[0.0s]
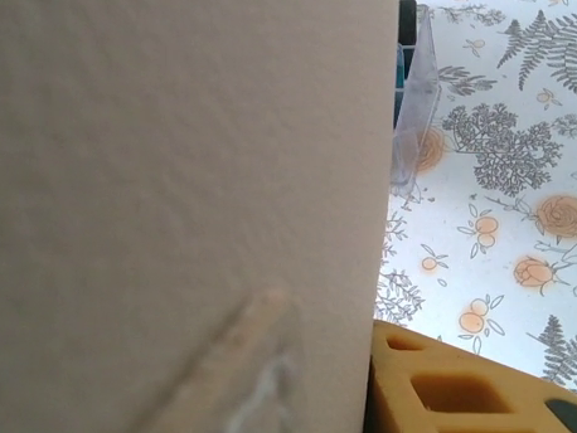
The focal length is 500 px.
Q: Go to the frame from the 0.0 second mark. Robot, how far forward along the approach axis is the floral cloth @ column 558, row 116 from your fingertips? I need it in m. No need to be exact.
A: Approx. 0.24 m
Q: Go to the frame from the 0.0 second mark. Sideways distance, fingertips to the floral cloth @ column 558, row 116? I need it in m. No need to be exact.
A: Right by 0.18 m
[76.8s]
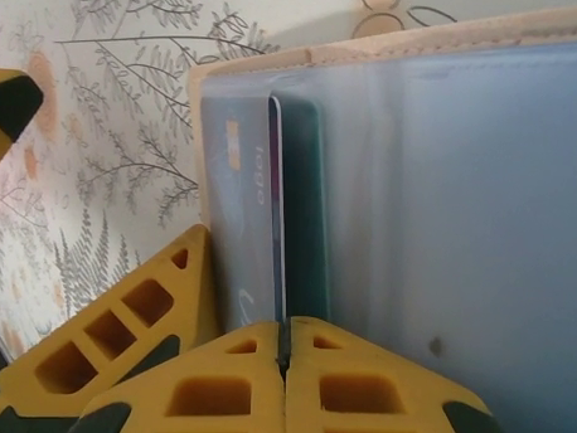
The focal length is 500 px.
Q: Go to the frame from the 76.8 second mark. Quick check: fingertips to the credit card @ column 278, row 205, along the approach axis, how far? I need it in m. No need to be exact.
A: Approx. 0.02 m
